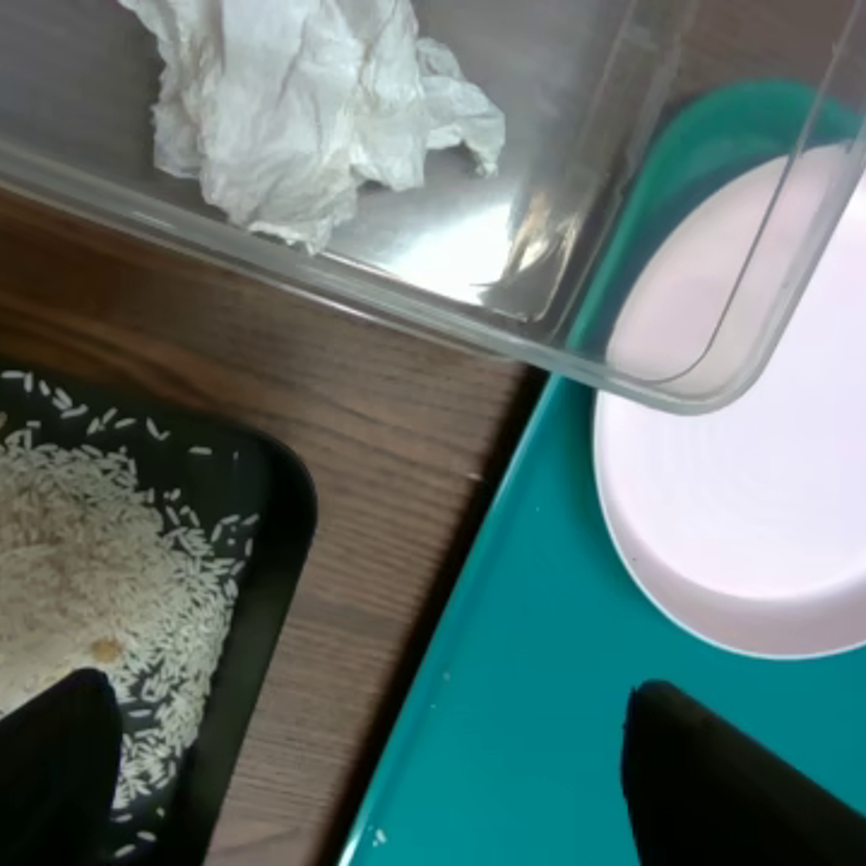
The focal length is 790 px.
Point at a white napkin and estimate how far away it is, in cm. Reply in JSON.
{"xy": [311, 99], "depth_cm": 20.7}
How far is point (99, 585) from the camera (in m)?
0.258
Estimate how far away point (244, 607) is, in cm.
26.8
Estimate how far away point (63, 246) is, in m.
0.239
